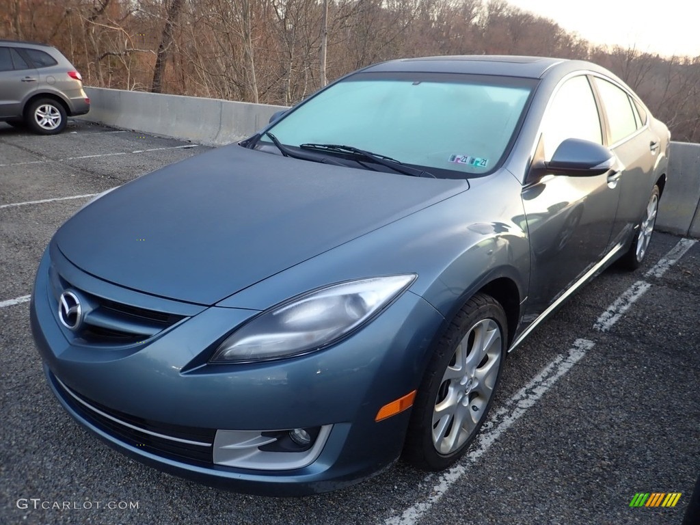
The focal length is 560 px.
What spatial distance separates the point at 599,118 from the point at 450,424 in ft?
7.16

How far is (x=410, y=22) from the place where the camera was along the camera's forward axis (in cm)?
1980

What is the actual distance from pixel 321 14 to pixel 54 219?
38.3 ft

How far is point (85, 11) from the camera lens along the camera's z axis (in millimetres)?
21016

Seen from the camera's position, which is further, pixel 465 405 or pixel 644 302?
pixel 644 302

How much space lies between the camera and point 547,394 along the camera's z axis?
113 inches

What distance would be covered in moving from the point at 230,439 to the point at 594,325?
8.89 ft

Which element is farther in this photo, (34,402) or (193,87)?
(193,87)

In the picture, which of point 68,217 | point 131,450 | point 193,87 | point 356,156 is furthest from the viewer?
point 193,87

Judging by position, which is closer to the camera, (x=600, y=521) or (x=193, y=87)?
(x=600, y=521)

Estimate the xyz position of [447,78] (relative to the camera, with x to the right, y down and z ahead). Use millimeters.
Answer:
(542, -1021, 3131)

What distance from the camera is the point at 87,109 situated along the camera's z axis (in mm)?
10812

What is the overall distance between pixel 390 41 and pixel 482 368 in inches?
734

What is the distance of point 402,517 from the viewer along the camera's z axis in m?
2.06

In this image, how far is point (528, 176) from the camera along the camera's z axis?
2586 millimetres

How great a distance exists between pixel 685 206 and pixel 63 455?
5.83 m

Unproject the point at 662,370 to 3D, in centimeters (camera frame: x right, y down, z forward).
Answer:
(174, 60, 314)

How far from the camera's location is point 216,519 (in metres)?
2.02

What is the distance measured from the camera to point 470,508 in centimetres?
210

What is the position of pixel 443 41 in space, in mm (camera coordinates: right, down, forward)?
(3743, -8805, 22406)

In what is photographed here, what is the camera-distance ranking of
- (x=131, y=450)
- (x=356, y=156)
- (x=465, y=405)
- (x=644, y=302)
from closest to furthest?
(x=131, y=450)
(x=465, y=405)
(x=356, y=156)
(x=644, y=302)

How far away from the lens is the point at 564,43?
2192cm

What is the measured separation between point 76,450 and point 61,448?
7cm
